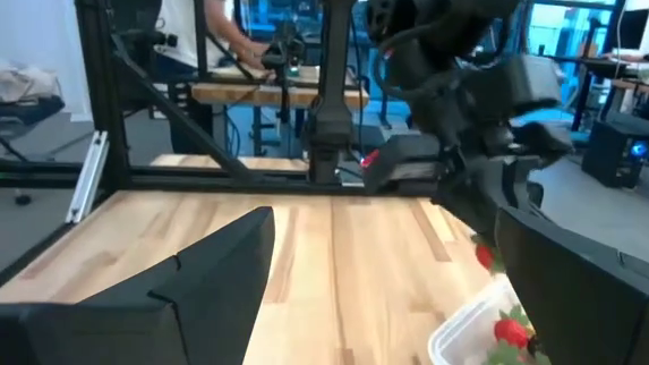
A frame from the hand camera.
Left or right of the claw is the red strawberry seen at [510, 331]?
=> Right
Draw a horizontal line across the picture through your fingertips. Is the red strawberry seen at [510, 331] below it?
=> Yes
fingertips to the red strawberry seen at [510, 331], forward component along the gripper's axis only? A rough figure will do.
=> 18 cm
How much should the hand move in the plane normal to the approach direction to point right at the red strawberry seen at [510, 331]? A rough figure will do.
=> 14 cm to the right, 23 cm down
